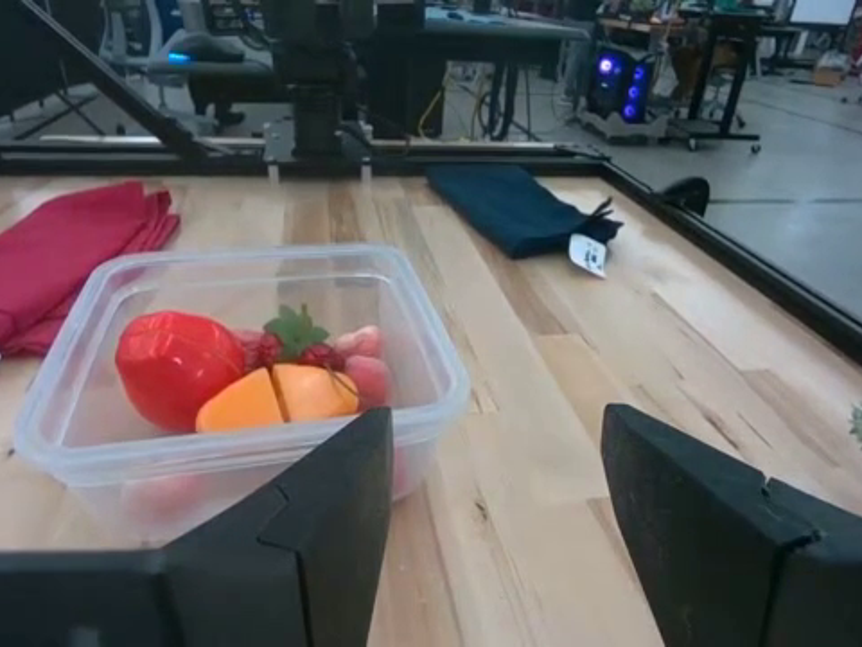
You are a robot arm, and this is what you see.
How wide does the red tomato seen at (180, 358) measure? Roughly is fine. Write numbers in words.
Two inches.
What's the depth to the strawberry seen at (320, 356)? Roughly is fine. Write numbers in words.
Twelve inches.
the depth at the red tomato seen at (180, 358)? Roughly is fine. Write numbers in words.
Eleven inches.
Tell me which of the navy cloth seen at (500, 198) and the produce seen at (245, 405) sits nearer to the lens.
The produce.
